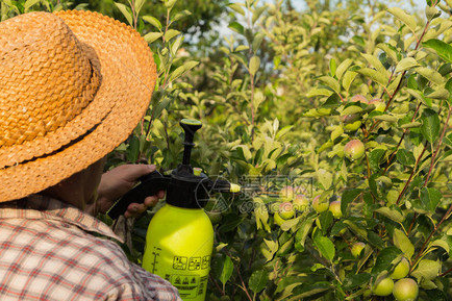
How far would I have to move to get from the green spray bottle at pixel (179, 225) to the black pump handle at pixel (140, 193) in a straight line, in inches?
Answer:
5.1 in
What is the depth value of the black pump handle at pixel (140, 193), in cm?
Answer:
122.2 cm
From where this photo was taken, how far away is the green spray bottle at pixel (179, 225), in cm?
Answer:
112.6 cm
